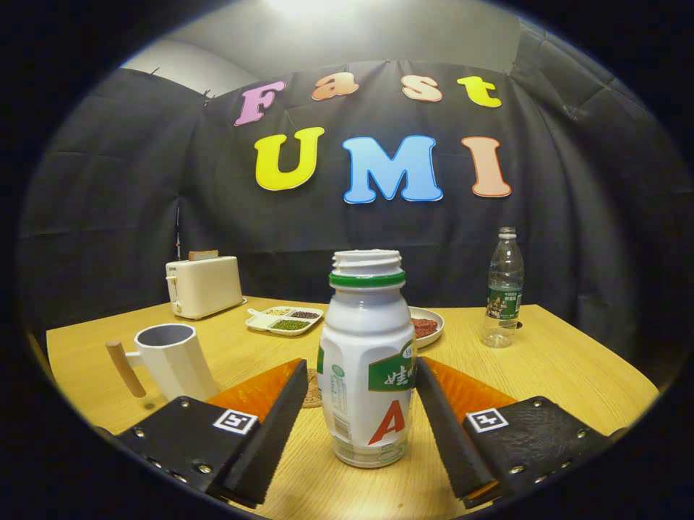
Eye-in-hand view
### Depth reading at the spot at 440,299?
783 mm

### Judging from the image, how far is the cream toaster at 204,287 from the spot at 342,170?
661 mm

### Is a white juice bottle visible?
yes

